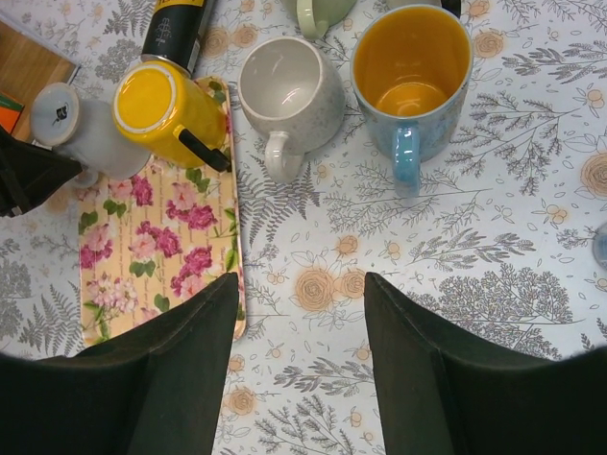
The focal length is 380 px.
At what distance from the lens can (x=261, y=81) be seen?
35.0cm

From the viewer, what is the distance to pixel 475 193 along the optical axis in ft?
1.147

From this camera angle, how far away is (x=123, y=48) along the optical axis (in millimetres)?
489

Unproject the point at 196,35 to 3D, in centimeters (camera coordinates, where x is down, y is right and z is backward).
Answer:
(-21.6, -12.0, -42.2)

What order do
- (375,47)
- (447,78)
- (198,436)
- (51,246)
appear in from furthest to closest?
(51,246) > (447,78) > (375,47) > (198,436)

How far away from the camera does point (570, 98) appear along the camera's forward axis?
0.336 m

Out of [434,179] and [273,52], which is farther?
[434,179]

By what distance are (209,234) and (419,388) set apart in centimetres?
36.6

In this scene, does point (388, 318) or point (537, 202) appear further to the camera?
point (537, 202)

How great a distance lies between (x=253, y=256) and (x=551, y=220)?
286 millimetres

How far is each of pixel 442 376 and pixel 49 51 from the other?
63.4 centimetres

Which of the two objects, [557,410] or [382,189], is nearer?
[557,410]

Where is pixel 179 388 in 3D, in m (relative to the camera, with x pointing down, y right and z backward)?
(0.034, -0.027, -0.080)

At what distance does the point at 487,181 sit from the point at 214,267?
0.288m

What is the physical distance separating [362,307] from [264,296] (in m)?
0.103

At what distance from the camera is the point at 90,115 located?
38.3cm

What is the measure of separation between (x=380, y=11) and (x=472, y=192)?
0.695 feet

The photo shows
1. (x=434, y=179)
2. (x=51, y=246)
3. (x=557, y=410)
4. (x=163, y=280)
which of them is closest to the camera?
(x=557, y=410)

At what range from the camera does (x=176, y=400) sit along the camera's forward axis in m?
0.079

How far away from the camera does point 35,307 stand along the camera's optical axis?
0.483 meters

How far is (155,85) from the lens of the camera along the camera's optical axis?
35.8 cm

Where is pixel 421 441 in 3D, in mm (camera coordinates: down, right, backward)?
(43, 24, -75)

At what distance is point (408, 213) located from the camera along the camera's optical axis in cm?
36.5
